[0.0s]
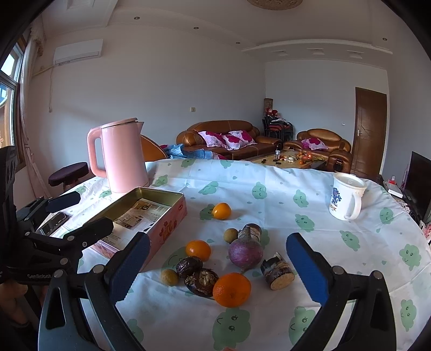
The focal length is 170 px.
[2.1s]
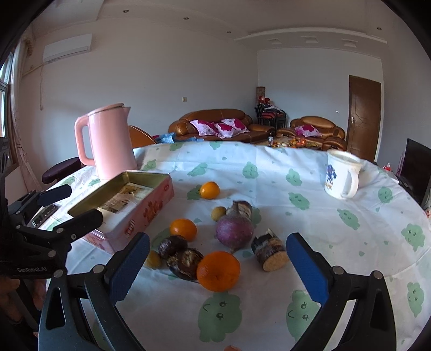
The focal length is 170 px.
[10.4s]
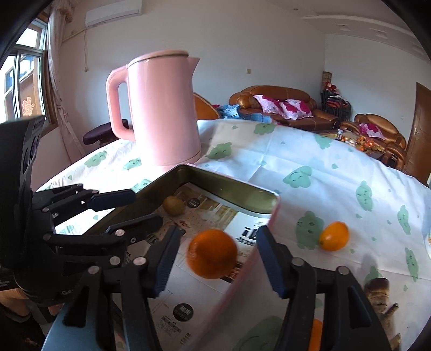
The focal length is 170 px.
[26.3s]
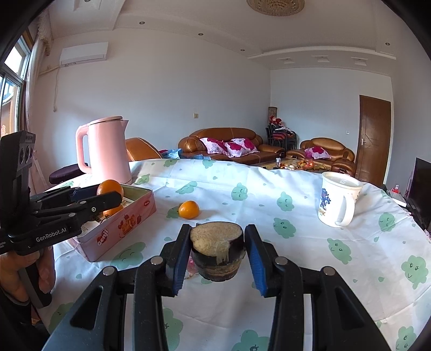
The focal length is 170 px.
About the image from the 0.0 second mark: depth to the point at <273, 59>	3.5 meters
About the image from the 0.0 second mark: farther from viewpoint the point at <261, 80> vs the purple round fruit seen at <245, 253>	the point at <261, 80>
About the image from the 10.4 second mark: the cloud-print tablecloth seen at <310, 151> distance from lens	0.3 meters
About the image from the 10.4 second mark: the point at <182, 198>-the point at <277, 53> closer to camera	the point at <182, 198>
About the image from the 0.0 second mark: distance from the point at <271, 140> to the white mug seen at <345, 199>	3.4 meters
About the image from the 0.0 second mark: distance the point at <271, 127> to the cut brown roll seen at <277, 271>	4.2 meters
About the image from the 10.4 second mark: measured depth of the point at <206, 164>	0.3 meters
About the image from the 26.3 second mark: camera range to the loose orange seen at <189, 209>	0.3 meters
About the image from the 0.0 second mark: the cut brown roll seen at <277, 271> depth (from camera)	0.2 meters
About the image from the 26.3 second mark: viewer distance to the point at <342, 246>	0.2 meters
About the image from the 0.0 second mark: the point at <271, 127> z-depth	3.8 meters
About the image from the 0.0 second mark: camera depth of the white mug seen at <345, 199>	0.3 meters
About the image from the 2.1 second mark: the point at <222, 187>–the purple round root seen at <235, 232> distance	0.2 meters
